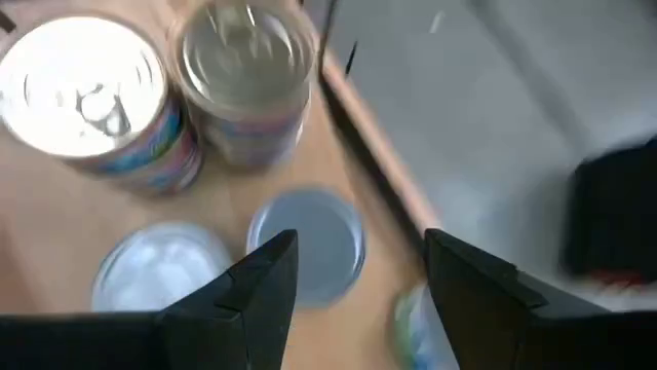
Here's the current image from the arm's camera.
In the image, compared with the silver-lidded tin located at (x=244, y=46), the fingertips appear lower.
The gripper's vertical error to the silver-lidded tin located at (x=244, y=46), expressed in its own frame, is 6.4 centimeters up.
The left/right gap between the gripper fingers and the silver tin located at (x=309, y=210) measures 2.7 centimeters left.
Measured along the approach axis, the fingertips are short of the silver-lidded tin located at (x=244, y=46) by 12.4 centimeters.
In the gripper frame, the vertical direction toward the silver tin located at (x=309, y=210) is down.
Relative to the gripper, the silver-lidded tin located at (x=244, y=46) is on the left.
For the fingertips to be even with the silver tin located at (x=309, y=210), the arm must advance 10.3 centimeters.
